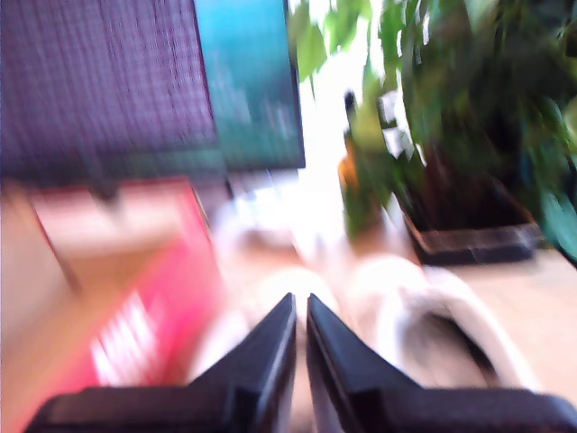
what is distance between the spot at (251, 336) and the red box @ (152, 290) I get 10.9 in.
Along the viewing direction, how far away is the spot at (251, 336)? The camera is 3.9 in from the spot at (251, 336).
I need to know if the spot at (271, 226) is closer than 40 in to the camera. Yes.
Which object, the red box @ (152, 290) or the spot at (13, 105), has more distance to the camera? The spot at (13, 105).
What's the camera's distance to the spot at (502, 352)? Close to 13.2 in.
Estimate how far from the lens the spot at (516, 321) is. Looks like 14.6 in.
which one is more distant the spot at (446, 372) or the spot at (269, 286) Farther: the spot at (269, 286)
